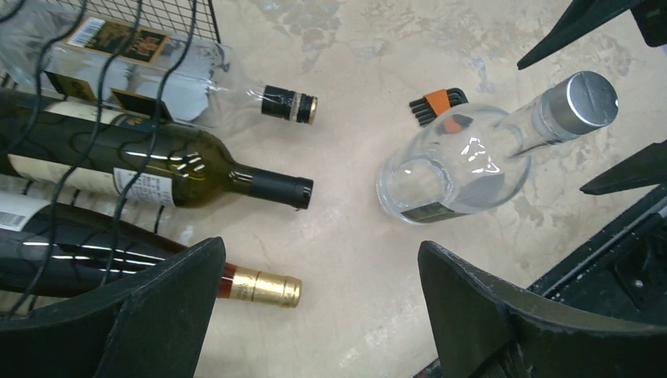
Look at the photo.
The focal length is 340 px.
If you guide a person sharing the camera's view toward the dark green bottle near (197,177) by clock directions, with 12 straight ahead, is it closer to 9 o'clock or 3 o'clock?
9 o'clock

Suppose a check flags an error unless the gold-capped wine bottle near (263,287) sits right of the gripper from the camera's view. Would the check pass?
no

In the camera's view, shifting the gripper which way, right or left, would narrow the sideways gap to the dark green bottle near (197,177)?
left

